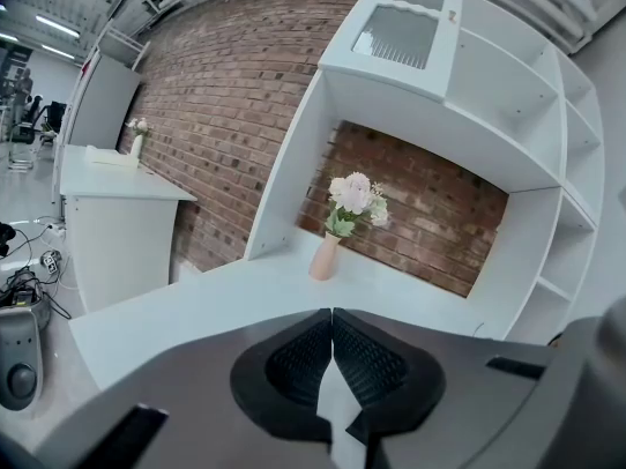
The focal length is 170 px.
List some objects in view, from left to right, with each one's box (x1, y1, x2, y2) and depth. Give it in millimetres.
1. pink vase: [308, 233, 341, 281]; 464 mm
2. pale pink flower bouquet: [310, 172, 388, 281]; 359 mm

